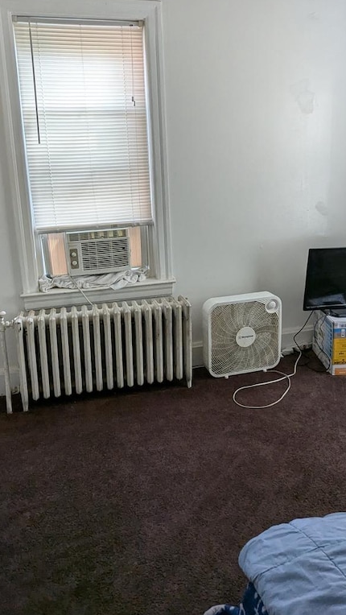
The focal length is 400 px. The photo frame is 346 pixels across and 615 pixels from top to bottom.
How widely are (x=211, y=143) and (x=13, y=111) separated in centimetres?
128

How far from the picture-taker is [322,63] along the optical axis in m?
2.65

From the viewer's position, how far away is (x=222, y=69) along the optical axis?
2.46 meters

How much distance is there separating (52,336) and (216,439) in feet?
3.67

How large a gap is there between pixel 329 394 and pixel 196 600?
1.60 m

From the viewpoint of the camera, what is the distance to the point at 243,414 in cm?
251

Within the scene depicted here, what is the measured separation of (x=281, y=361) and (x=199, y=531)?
1.61 meters

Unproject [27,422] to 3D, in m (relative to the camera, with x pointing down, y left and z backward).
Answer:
(0.67, 0.87, -2.48)

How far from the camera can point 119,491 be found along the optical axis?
6.49 ft

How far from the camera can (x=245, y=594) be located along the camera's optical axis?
124cm

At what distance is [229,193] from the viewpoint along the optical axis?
2753mm

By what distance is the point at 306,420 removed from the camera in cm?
247

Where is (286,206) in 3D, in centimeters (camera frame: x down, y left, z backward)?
(-76, -84, -291)

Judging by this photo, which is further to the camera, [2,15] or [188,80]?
[188,80]

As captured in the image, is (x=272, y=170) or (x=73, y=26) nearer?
(x=73, y=26)

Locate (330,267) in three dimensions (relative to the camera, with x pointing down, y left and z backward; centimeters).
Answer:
(-30, -113, -287)

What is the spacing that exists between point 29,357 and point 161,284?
966mm

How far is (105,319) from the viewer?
2.52 metres

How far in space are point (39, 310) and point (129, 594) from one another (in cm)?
161

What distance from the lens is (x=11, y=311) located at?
2600 mm

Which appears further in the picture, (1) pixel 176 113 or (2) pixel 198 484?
(1) pixel 176 113
